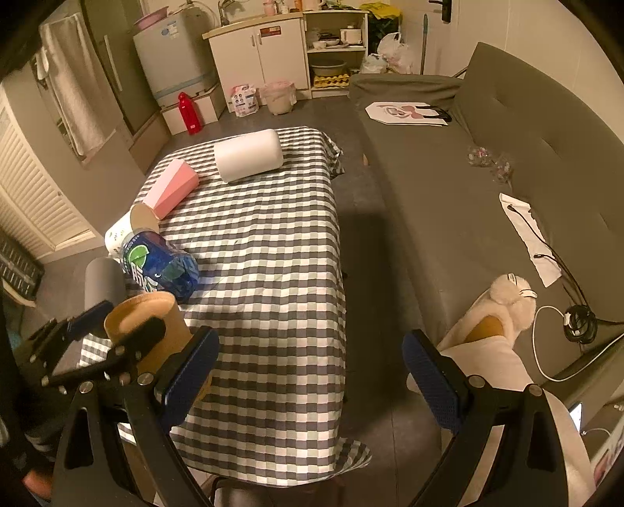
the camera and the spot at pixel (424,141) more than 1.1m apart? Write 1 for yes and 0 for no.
0
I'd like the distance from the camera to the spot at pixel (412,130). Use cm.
Roughly 76.3cm
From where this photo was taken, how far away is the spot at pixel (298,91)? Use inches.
Roughly 62.4in
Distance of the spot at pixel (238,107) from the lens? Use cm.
Roughly 155.0cm
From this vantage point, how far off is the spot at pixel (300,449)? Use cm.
Roughly 17.4cm
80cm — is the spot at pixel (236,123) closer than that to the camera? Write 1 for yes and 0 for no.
0
